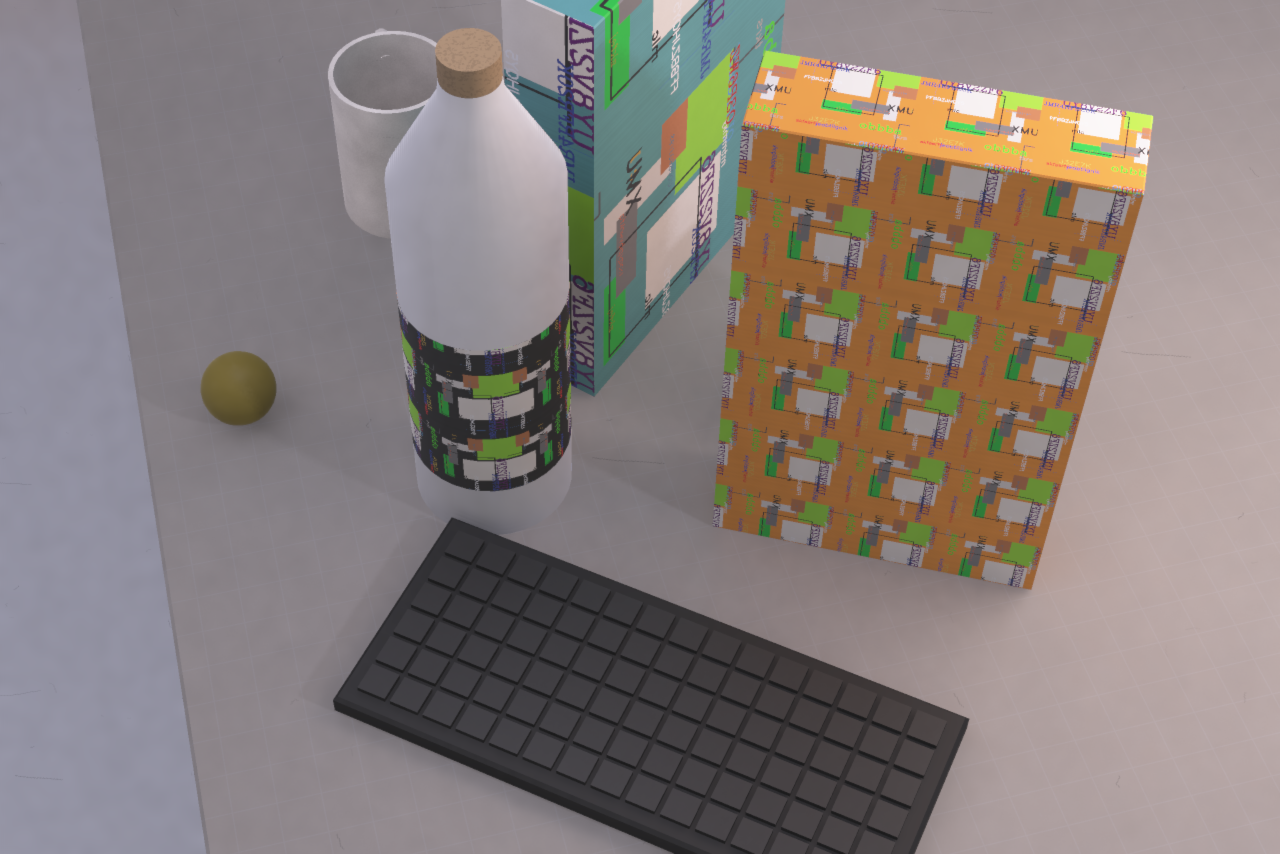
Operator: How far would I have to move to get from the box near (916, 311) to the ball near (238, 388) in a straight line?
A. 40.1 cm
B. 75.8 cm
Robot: A. 40.1 cm
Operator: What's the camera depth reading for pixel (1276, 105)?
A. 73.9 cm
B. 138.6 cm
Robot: B. 138.6 cm
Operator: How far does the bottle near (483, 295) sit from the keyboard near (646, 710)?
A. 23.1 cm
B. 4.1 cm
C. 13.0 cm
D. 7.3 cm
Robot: A. 23.1 cm
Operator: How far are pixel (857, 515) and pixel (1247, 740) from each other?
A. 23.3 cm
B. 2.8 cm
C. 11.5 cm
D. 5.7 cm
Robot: A. 23.3 cm
